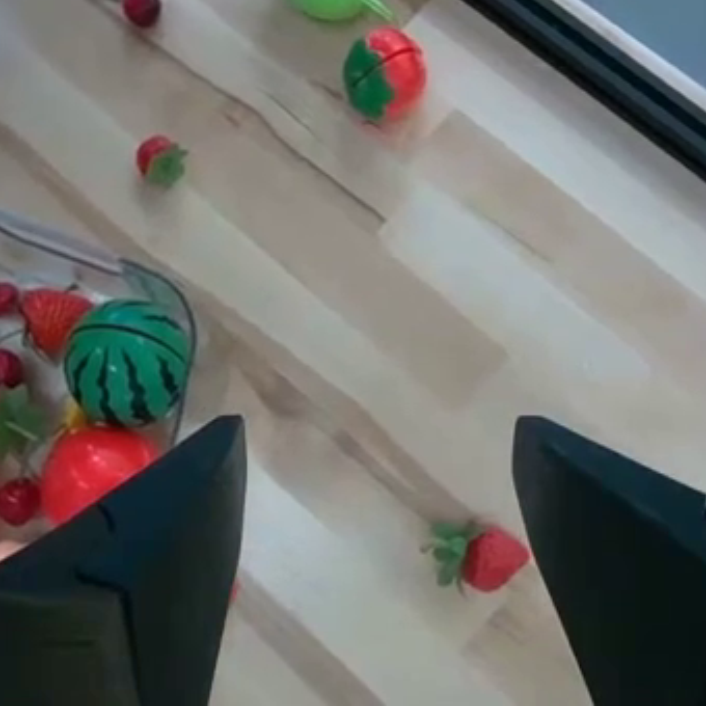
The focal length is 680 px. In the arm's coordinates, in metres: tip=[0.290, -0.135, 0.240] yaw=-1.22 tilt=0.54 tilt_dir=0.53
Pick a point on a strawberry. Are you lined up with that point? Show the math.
Strawberry: pixel (480, 557)
Spot straight below the gripper: (407, 447)
Offset right in the image ≈ 0.033 m
Offset up in the image ≈ -0.052 m
Image right, in the arm's axes = (cos(yaw), sin(yaw)) = (cos(-1.22), sin(-1.22)) = (0.344, -0.939)
Image up, in the arm's axes = (-sin(yaw), cos(yaw)) = (0.939, 0.344)
Move = offset right · image right + offset up · image up = 0.033 · (0.344, -0.939) + (-0.052) · (0.939, 0.344) = (-0.037, -0.049) m
Goal = tip + move = (0.290, -0.135) + (-0.037, -0.049) = (0.253, -0.184) m
Distance to move = √((-0.037)² + (-0.049)²) = 0.061 m
Lined up (within 0.02 m)? 0.061 ≥ 0.02, so no
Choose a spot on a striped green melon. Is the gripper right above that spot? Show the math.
Striped green melon: pixel (127, 360)
Spot straight below the gripper: (407, 447)
Offset right in the image ≈ -0.125 m
Offset up in the image ≈ 0.038 m
Image right, in the arm's axes = (cos(yaw), sin(yaw)) = (cos(-1.22), sin(-1.22)) = (0.344, -0.939)
Image up, in the arm's axes = (-sin(yaw), cos(yaw)) = (0.939, 0.344)
Move = offset right · image right + offset up · image up = -0.125 · (0.344, -0.939) + 0.038 · (0.939, 0.344) = (-0.007, 0.130) m
Goal = tip + move = (0.290, -0.135) + (-0.007, 0.130) = (0.283, -0.005) m
Distance to move = √((-0.007)² + 0.130²) = 0.130 m
Lined up (within 0.02 m)? 0.130 ≥ 0.02, so no
